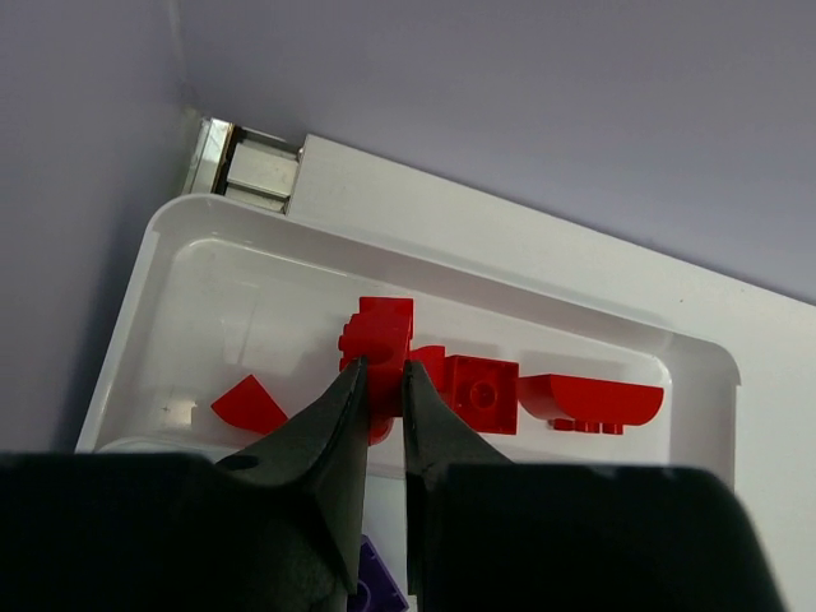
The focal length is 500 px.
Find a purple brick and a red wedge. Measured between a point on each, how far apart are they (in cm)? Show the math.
Purple brick: at (376, 582), depth ≈ 18.6 cm
Red wedge: at (249, 406), depth ≈ 19.9 cm
Gap in the image plane ≈ 8.2 cm
Depth gap = 19.9 − 18.6 = 1.3 cm
Distance = √(gap in the image plane² + depth gap²) = √(8.2² + 1.3²) = 8.3 cm
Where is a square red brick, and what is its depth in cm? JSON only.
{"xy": [482, 388], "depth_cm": 21.8}
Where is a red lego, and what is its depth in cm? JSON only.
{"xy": [381, 335], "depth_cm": 14.4}
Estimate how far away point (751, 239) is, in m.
0.270
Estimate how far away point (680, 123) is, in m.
0.195
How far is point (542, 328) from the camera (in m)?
0.257
